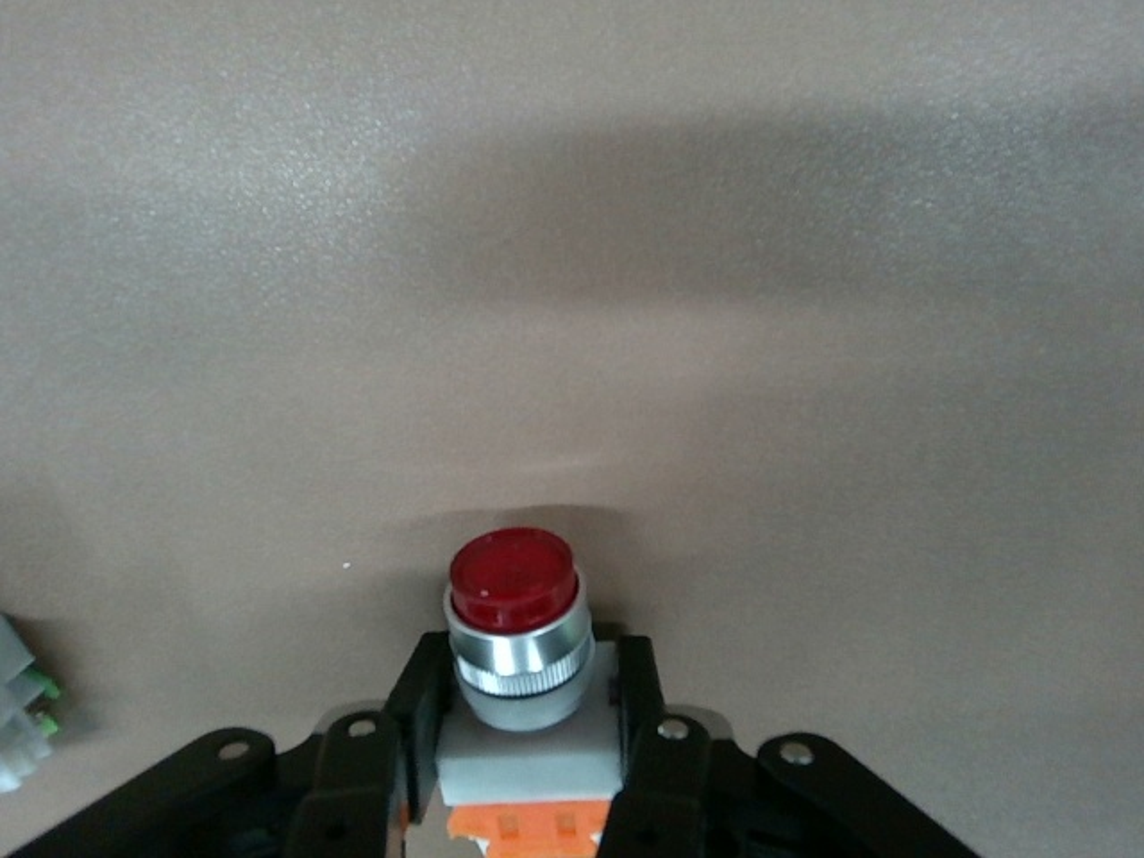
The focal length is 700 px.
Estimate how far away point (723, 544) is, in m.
0.150
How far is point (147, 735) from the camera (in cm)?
16.9
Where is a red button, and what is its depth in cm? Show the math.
Location: (513, 576)
Endpoints: (453, 585), (576, 576)
Size in the image = sqrt((576 - 453)^2 + (585 - 576)^2) = 123 px
True size: about 2.3 cm
Depth = focal length * true size / size in the image = 700 * 2.3 / 123 = 13.1 cm
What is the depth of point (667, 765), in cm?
10.5
